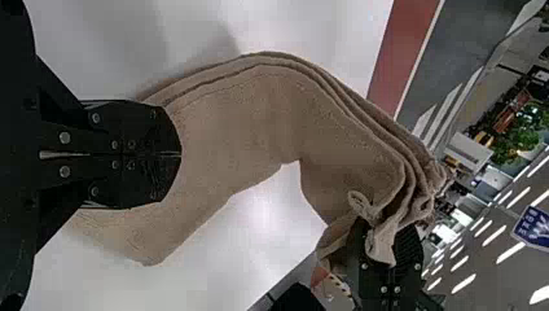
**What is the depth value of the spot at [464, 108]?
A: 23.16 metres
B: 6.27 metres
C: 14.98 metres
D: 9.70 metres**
B

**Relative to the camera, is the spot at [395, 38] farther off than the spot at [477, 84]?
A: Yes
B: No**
B

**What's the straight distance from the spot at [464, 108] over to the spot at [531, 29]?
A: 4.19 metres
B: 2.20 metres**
B

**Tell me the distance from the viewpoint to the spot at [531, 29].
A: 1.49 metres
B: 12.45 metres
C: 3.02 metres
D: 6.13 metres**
D

